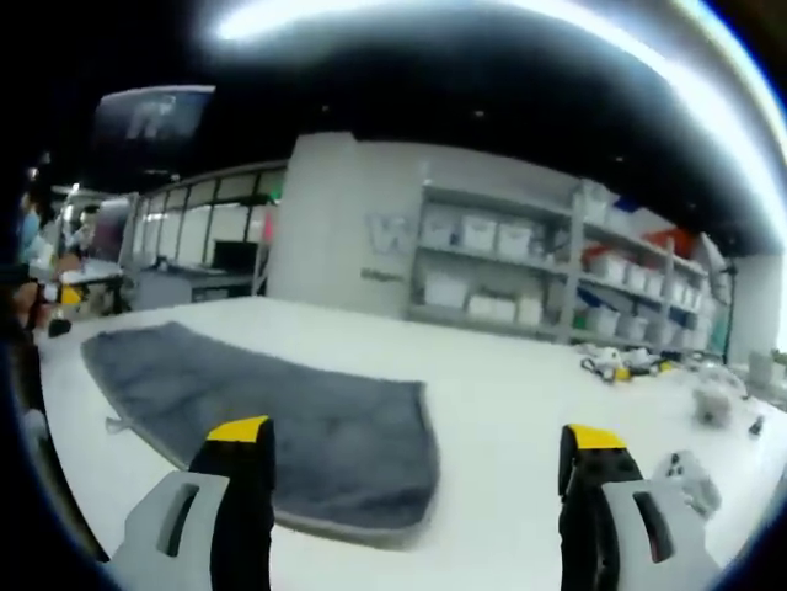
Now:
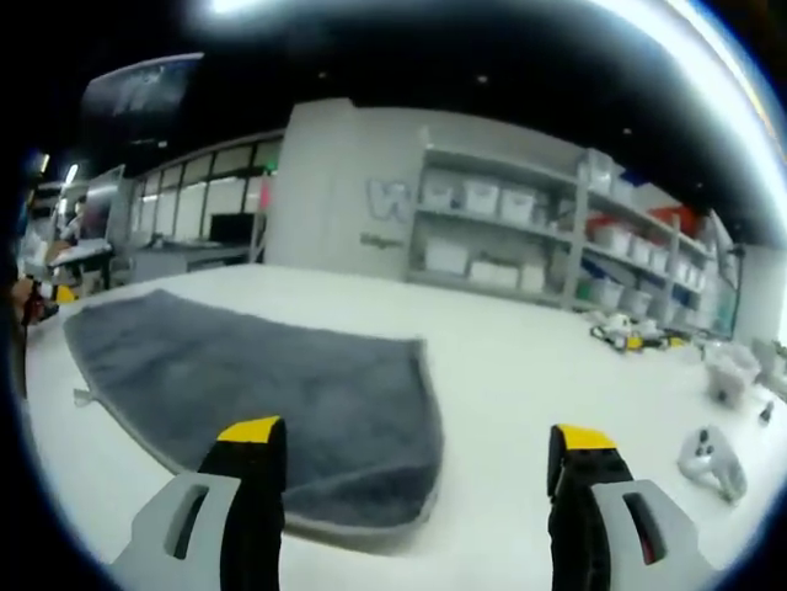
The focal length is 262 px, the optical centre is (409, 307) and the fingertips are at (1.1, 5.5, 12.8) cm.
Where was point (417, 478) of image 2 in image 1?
[419, 495]
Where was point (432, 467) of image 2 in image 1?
[432, 486]
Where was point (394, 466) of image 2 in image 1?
[401, 485]
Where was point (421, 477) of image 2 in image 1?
[422, 494]
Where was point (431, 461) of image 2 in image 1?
[431, 481]
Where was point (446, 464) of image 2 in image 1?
[445, 482]
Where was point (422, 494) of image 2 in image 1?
[424, 505]
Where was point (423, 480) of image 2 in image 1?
[424, 496]
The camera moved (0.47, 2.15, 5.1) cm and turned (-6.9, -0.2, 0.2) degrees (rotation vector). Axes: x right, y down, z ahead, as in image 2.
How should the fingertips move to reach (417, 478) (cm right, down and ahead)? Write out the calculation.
Same point in image 1: (419, 495)
Lens distortion: too large to triangulate
Depth by eye ≈ 14.9 cm
Right of the camera ≈ 0.5 cm
Down from the camera ≈ 11.4 cm
Offset = (right, down, depth) − fingertips = (0.5, 11.4, 14.9) − (1.1, 5.5, 12.8) = (-0.6, 5.9, 2.1) cm
Between the fingers? no
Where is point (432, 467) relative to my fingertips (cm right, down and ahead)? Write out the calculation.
Same point in image 1: (432, 486)
Lens distortion: too large to triangulate
Depth by eye ≈ 15.9 cm
Right of the camera ≈ 1.6 cm
Down from the camera ≈ 11.2 cm
Offset = (right, down, depth) − fingertips = (1.6, 11.2, 15.9) − (1.1, 5.5, 12.8) = (0.5, 5.7, 3.1) cm
Between the fingers? no
